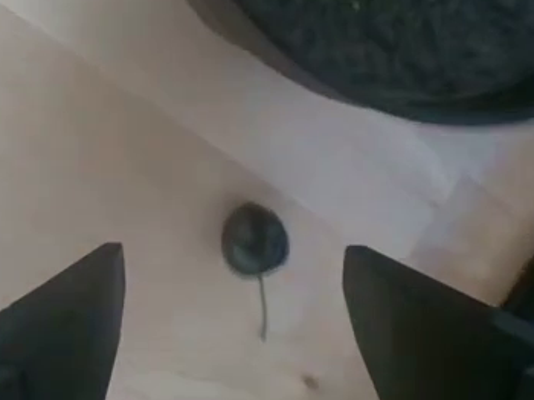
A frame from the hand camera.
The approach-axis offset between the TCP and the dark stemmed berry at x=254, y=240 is 8 centimetres.
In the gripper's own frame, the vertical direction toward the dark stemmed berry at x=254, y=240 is down.
